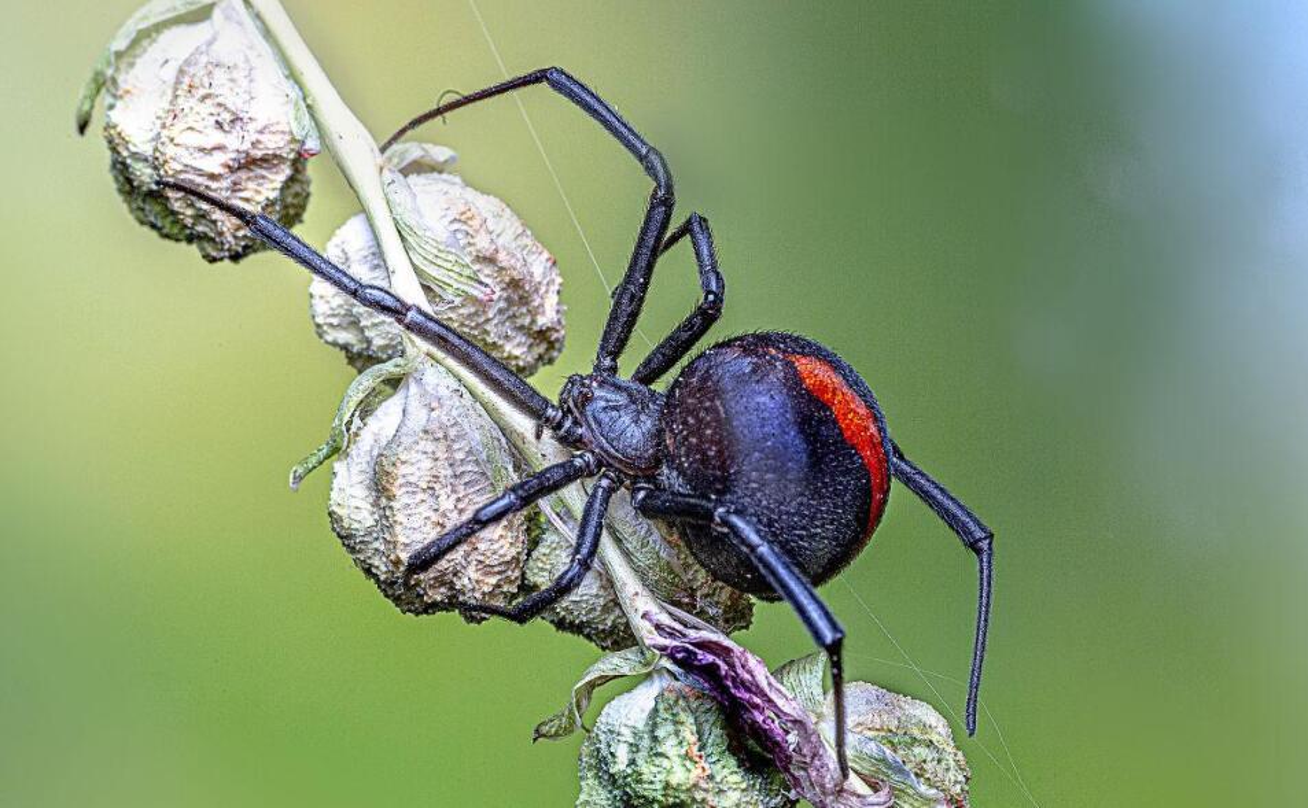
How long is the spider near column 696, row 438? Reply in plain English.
The maximum extent of the spider near column 696, row 438 is roughly 0.039m.

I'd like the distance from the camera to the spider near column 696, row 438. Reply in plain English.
The distance from the camera to the spider near column 696, row 438 is 0.081m.

